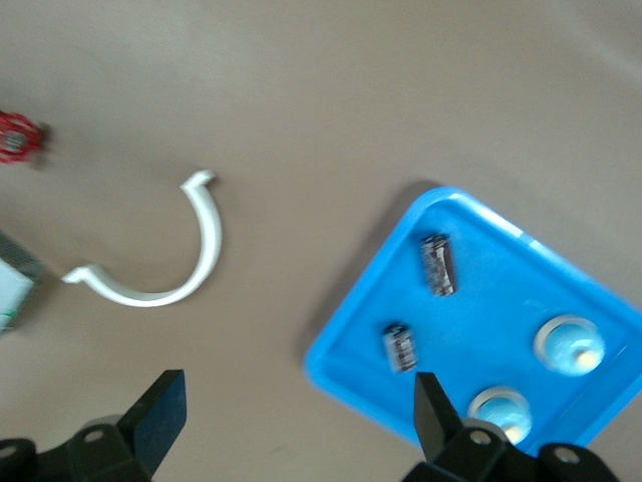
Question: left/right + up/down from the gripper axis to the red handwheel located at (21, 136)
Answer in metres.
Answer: Left 0.293 m; up 0.151 m.

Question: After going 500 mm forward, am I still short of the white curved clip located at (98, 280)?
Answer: No.

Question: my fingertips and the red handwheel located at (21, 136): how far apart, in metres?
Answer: Approx. 0.405 m.

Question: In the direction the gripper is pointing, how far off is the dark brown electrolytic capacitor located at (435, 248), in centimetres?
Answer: Approx. 23.3 cm.

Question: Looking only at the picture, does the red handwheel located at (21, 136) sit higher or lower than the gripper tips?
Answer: Higher.

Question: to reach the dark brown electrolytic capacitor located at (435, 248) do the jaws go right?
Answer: Yes.

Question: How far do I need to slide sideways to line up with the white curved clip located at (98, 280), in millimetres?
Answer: Left 237 mm.

